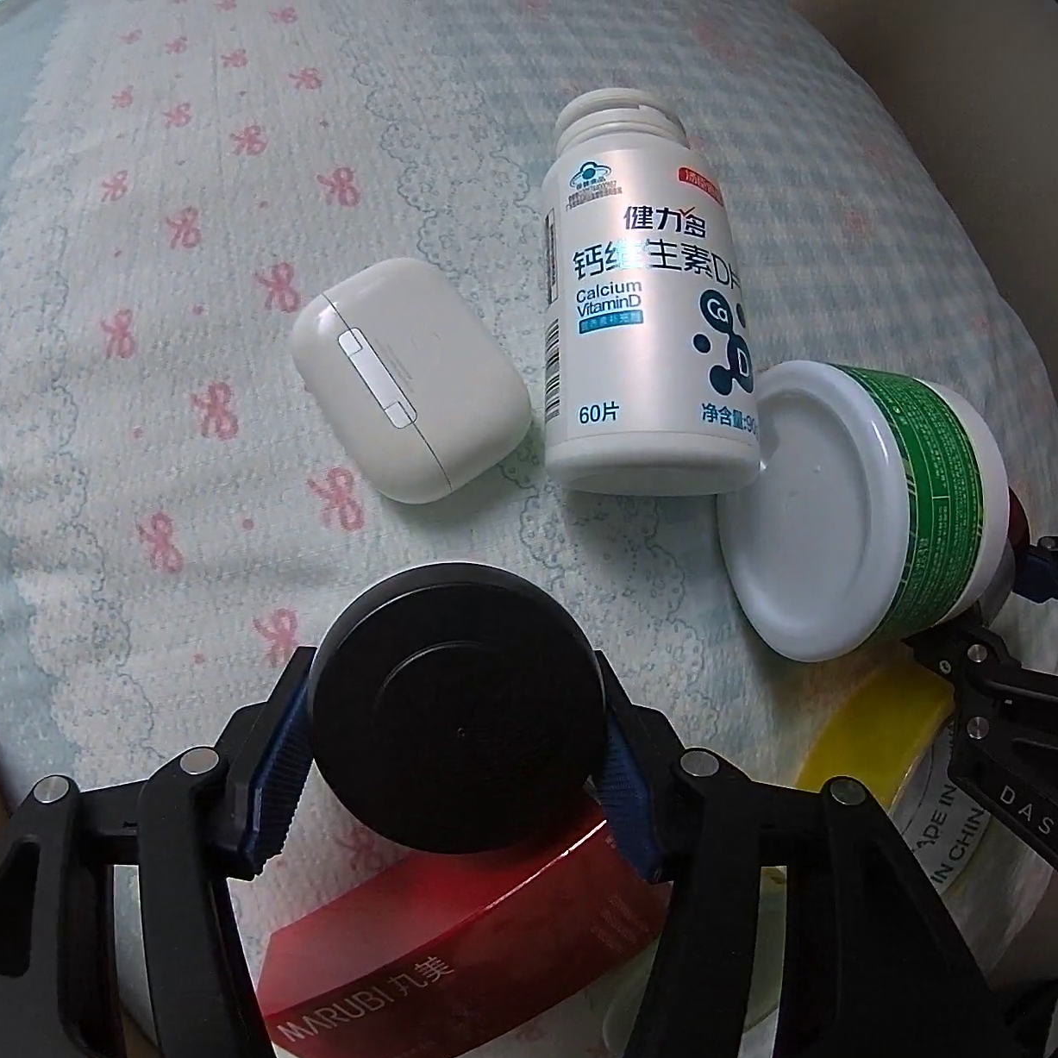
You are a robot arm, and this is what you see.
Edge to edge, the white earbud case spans 3.9 centimeters.
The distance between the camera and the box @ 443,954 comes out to 7.4 centimeters.
